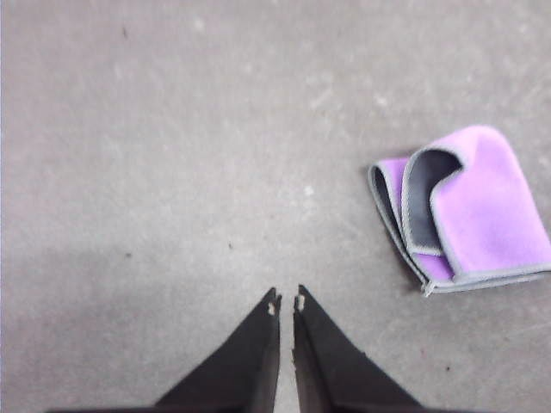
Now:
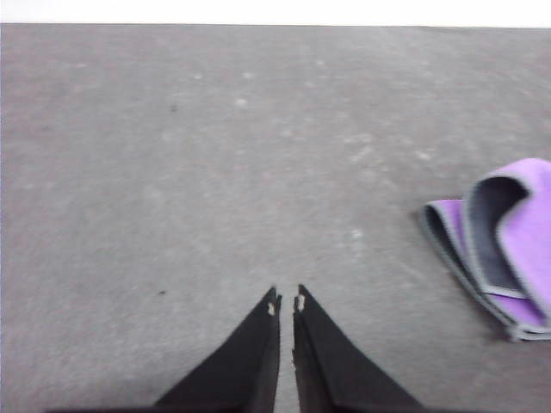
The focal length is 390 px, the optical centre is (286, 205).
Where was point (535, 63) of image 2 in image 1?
out of view
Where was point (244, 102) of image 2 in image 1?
[203, 25]
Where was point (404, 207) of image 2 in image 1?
[355, 162]
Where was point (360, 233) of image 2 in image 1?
[312, 190]
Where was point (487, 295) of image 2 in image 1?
[411, 254]
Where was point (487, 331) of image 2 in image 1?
[406, 283]
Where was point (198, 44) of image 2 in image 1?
out of view
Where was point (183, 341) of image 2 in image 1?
[151, 299]
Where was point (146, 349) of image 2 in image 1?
[119, 308]
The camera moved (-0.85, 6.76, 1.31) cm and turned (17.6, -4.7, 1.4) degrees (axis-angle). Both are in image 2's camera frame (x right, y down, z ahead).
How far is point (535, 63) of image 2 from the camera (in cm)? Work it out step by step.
Same point in image 1: out of view, so can't triangulate
Depth ~ 63.6 cm
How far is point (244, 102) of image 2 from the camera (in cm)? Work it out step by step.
Same point in image 1: (203, 25)
Lens distortion: small
With the camera's turn undone = (203, 25) rotated by (-17.6, 4.7, -1.4) degrees = (239, 159)
Shift in y = 159 - 102 = 57 px
Pixels from centre = 159 - 205 = -46 px
Depth = (focal length * move down - pixels from centre * move ahead) / shift = (390 * 6.76 - (-46) * 1.31) / 57 = (2636.4 - (-60.26)) / 57 = 2696.66 / 57 = 47.3 cm
